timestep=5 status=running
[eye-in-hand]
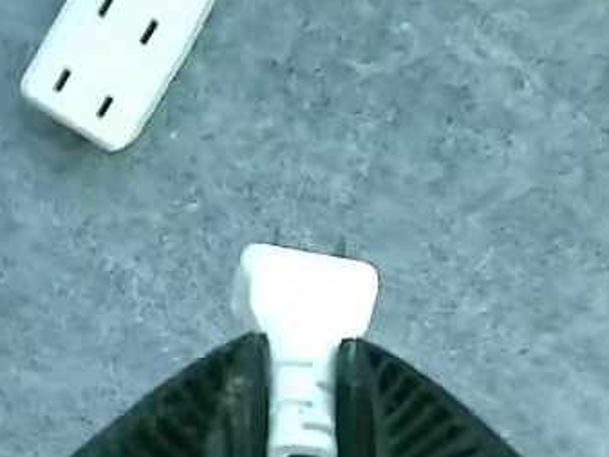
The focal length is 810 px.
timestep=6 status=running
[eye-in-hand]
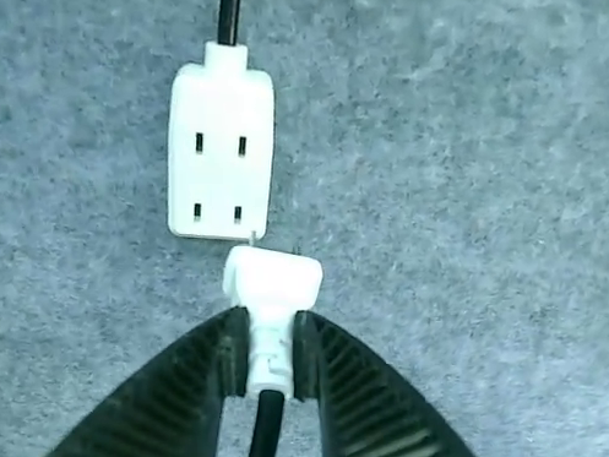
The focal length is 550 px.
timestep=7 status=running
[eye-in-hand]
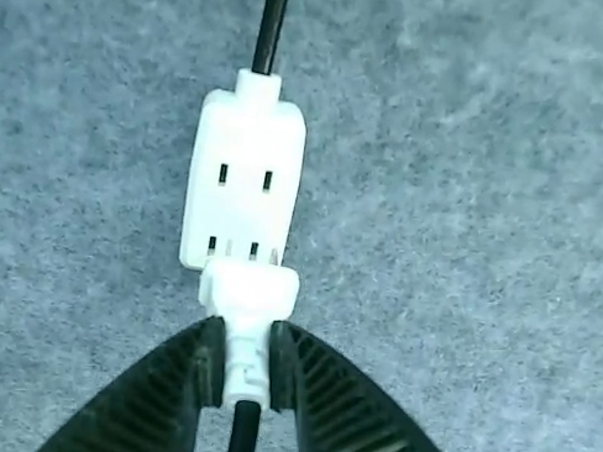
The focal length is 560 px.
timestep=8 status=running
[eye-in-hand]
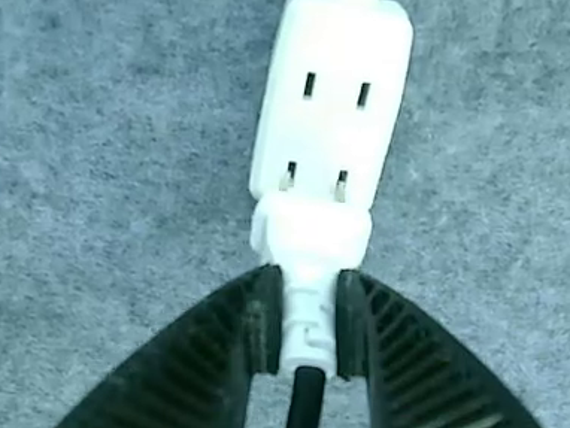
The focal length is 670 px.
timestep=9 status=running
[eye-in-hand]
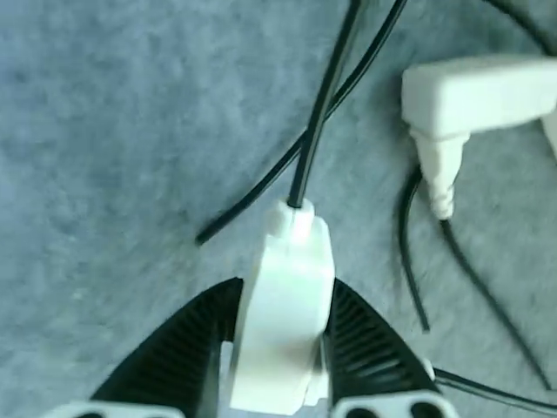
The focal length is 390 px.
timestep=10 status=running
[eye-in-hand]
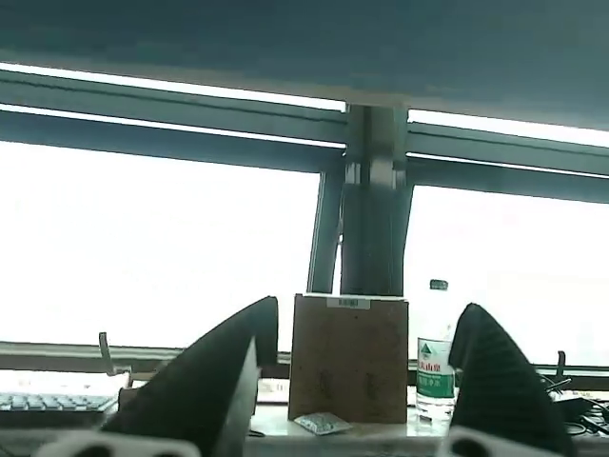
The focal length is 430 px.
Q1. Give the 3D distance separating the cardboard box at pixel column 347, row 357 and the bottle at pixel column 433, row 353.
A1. My estimate is 144 mm.

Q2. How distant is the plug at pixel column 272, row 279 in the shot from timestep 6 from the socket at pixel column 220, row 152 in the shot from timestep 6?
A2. About 43 mm, straight-line.

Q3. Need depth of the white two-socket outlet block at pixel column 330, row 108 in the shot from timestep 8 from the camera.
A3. Approximately 138 mm.

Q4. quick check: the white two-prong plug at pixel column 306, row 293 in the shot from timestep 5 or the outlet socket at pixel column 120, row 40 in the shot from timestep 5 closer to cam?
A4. The white two-prong plug, I think.

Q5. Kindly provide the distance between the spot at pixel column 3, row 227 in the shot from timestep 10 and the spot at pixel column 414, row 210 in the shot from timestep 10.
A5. 778 mm

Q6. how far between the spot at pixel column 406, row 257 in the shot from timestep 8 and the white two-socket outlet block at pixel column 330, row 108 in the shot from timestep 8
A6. Close to 63 mm.

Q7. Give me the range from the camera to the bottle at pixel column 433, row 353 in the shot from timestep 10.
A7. 674 mm.

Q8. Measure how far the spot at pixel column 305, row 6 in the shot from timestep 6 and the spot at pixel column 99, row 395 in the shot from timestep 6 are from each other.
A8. Roughly 167 mm.

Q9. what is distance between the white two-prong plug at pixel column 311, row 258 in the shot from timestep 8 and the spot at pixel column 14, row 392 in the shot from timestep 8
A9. Best guess: 128 mm.

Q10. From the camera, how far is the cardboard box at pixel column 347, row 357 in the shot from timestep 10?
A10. I'd say 632 mm.

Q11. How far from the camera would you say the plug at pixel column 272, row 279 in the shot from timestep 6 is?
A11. 139 mm or so.

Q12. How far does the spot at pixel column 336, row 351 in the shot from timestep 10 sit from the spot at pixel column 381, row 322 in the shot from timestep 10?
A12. It comes to 78 mm.

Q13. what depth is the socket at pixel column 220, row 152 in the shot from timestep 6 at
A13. I'd say 158 mm.

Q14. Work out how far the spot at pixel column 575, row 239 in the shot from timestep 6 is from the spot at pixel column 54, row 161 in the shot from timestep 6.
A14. That's roughly 176 mm.

